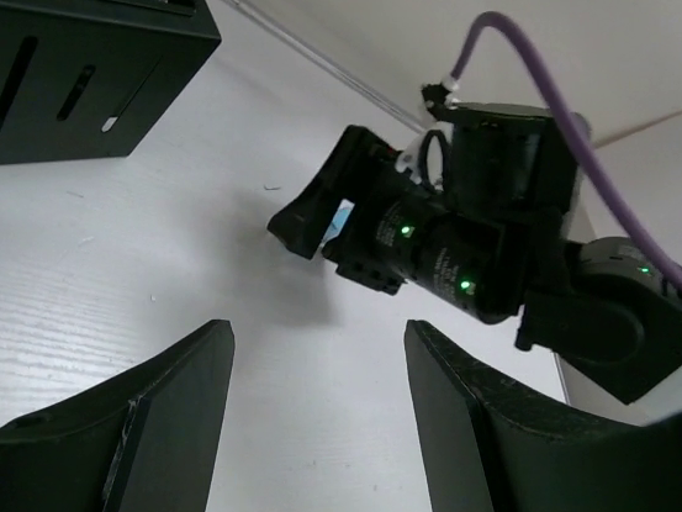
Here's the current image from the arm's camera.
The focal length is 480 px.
- What distance is pixel (42,428) from the camera at? Answer in mm. No need to be exact. Spell it out.
- sixty-seven millimetres
- How far apart are pixel (352,302) and pixel (591,248) in real space, point to point? Answer in mm. No need to be exact. Spell it out.
- two hundred thirty-eight millimetres
- How far into the scene is pixel (669,183), counting from the camera? Answer in mm. No need to be exact. Spell it out.
- seven hundred forty millimetres
- Give the depth of pixel (352,302) relative to the camera. Answer in mm. No need to be exact. Spell it out.
- four hundred fifty-eight millimetres
- How far is it from pixel (342,439) over to pixel (669,183)? Answer in mm. No need to be exact. Spell it out.
- six hundred sixty-six millimetres
- What's the depth of pixel (603,99) in this frame? Answer in mm. No need to be exact. Spell it out.
- seven hundred nine millimetres
- How much larger is the depth of pixel (279,114) than that of pixel (342,439)? Answer in mm. No need to be exact. Spell it out.
- one hundred four millimetres
- Please tell me the depth of pixel (591,248) as seen from the camera. Answer in mm. No need to be exact. Spell it out.
- two hundred sixty millimetres
